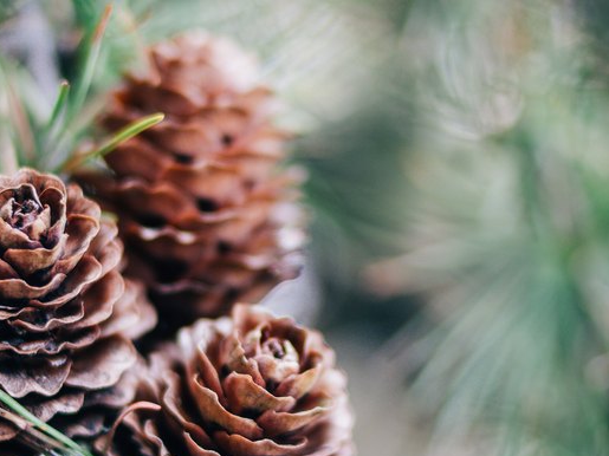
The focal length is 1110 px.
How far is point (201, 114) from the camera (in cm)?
11.4
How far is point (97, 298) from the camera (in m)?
0.10
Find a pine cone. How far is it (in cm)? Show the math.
Position in the image: (200, 182)
Edges: (183, 36), (214, 317)
Size in pixels = √((214 − 183)² + (317 − 36)²) = 283 px
Real size ≈ 2.9 cm
Depth = focal length × real size ÷ size in pixels = 1110 × 2.9 ÷ 283 = 11.4 cm
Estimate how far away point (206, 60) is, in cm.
11.7
